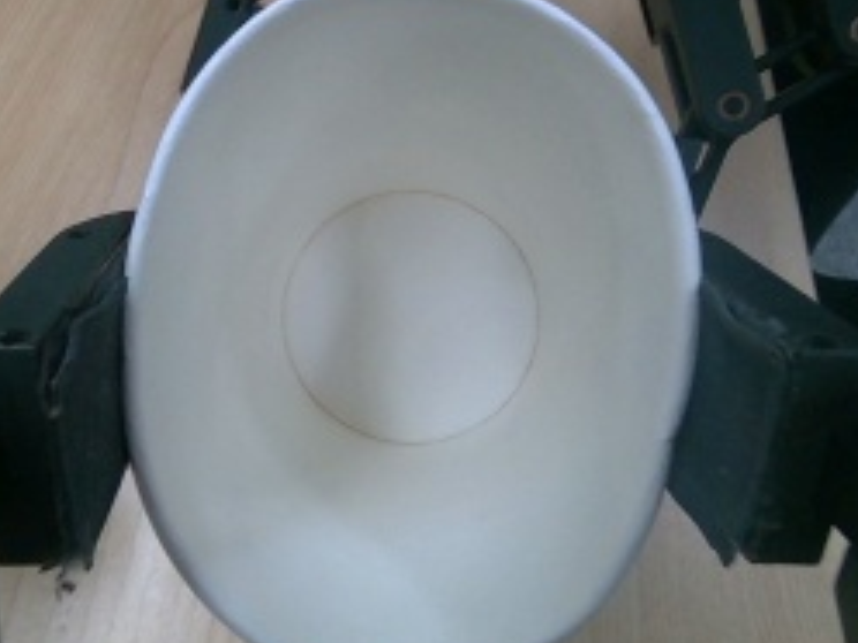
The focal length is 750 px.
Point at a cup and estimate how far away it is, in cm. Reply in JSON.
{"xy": [413, 316], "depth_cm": 12.6}
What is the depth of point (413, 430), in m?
0.126
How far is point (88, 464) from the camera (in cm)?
8.1
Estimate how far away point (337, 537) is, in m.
0.100
